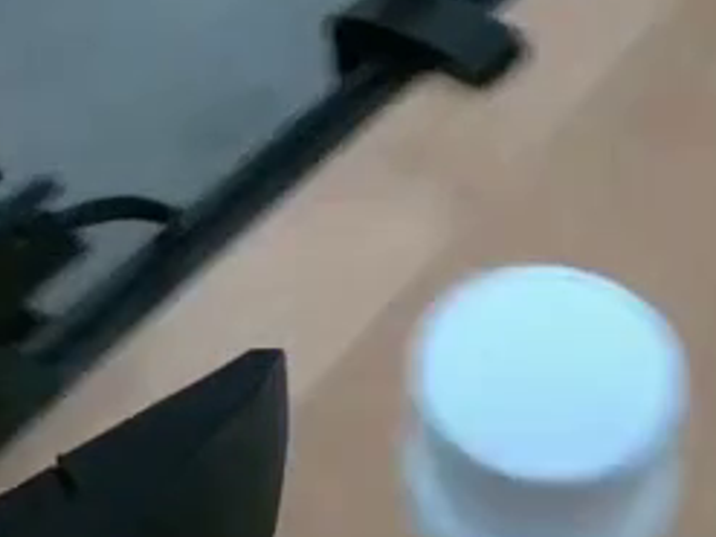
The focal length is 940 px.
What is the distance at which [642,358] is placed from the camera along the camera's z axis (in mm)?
119

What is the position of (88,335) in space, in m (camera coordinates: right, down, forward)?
(-0.061, 0.015, 0.221)

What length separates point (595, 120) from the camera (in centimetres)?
25.9

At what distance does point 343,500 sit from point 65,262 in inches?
3.16

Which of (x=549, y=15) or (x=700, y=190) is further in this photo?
(x=549, y=15)

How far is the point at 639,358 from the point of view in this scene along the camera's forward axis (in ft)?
0.391

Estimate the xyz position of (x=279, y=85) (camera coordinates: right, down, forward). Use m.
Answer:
(-0.135, -0.325, 1.669)

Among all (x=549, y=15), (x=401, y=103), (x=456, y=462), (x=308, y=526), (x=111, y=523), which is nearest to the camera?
(x=111, y=523)

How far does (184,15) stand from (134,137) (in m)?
0.360

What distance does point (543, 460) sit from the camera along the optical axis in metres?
0.113

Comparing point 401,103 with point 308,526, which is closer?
point 308,526

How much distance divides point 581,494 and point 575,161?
0.150 metres

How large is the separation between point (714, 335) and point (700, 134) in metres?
0.070

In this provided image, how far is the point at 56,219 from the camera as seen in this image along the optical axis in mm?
208

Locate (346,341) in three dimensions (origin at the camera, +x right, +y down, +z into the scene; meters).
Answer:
(-0.002, 0.016, 0.216)

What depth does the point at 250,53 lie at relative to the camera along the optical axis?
1.734 meters

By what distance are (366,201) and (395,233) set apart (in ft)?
0.046

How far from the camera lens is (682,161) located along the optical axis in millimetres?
246

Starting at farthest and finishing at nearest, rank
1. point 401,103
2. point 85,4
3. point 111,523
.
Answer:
point 85,4
point 401,103
point 111,523

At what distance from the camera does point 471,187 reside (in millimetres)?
245

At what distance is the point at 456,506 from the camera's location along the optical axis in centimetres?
12.6

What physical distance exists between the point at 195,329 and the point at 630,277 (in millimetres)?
103

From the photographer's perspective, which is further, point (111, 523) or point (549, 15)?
point (549, 15)
